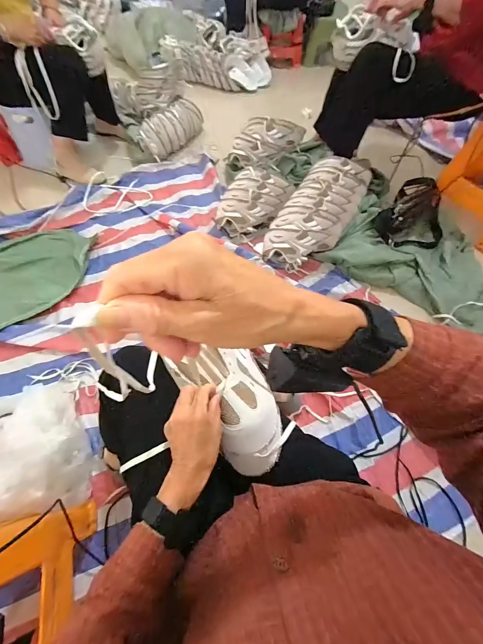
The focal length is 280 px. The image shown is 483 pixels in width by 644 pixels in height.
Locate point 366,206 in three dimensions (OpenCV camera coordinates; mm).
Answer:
(469, -434, 1051)

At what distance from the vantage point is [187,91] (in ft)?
5.45

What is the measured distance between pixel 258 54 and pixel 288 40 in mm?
252

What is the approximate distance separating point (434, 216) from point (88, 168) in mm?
1411

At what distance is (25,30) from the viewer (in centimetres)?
88.9

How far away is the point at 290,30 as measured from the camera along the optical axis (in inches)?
65.06

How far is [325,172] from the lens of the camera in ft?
3.32

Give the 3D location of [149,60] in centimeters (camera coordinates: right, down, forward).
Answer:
(-53.2, -150.3, 161.1)

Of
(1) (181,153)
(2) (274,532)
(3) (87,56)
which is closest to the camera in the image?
(2) (274,532)

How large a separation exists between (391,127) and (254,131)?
795 mm

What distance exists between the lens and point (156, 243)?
1064 mm

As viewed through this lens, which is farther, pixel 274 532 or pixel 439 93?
pixel 439 93

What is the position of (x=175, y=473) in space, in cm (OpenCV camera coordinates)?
(-7.9, 18.3, 33.8)

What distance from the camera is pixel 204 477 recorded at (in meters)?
0.33

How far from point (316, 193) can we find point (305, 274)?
0.28 meters

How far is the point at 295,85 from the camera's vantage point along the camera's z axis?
63.13 inches

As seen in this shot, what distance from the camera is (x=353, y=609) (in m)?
0.20

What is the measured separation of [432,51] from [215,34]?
1288mm

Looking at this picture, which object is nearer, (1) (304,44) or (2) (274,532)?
(2) (274,532)

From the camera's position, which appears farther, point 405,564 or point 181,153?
point 181,153

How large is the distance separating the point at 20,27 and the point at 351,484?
1.52m

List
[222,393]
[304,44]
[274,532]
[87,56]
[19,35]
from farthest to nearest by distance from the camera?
1. [304,44]
2. [87,56]
3. [19,35]
4. [222,393]
5. [274,532]

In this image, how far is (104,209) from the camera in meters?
1.13
